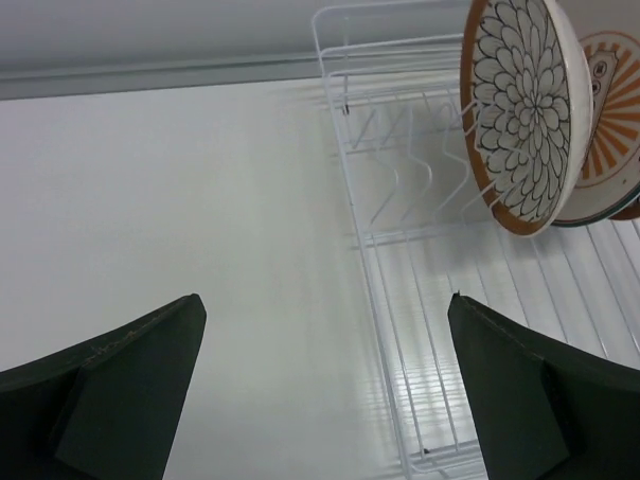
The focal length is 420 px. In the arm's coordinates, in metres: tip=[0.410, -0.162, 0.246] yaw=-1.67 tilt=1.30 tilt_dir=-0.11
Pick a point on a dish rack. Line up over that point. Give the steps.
Dish rack: at (362, 249)
Going straight down, the gripper lands at: (319, 388)
Gap right in the picture ≈ 0.040 m
Gap up in the picture ≈ 0.130 m
Picture right, in the arm's axes = (cos(yaw), sin(yaw)) = (cos(-1.67), sin(-1.67)) = (-0.099, -0.995)
Picture up, in the arm's axes = (-sin(yaw), cos(yaw)) = (0.995, -0.099)
Move = gap right × picture right + gap up × picture up = 0.040 × (-0.099, -0.995) + 0.130 × (0.995, -0.099) = (0.125, -0.053) m
Target = tip + move = (0.410, -0.162) + (0.125, -0.053) = (0.535, -0.215) m
Length of the move = √(0.125² + (-0.053)²) = 0.136 m
Lined up to begin with (within 0.02 m)? 0.136 ≥ 0.02, so no
